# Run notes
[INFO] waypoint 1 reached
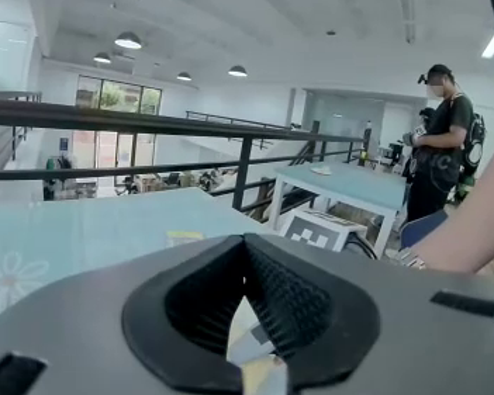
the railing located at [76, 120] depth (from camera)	0.57 m.
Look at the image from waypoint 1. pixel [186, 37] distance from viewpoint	4.31 m.
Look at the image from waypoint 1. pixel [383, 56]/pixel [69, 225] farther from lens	Pixel [383, 56].
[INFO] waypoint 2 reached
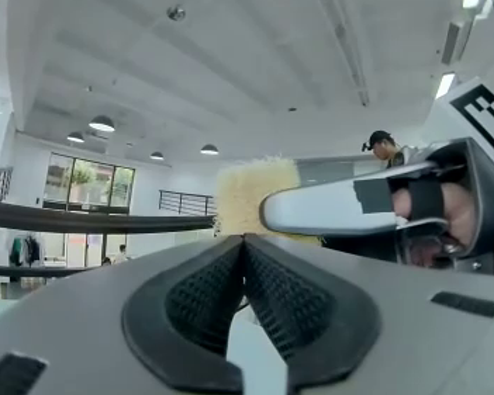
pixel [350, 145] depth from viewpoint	4.82 m.
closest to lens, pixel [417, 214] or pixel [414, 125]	Pixel [417, 214].
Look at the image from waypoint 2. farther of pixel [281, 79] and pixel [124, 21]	Pixel [281, 79].
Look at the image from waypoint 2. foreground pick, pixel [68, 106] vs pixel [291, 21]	Pixel [291, 21].
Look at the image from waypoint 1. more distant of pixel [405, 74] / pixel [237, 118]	Pixel [237, 118].
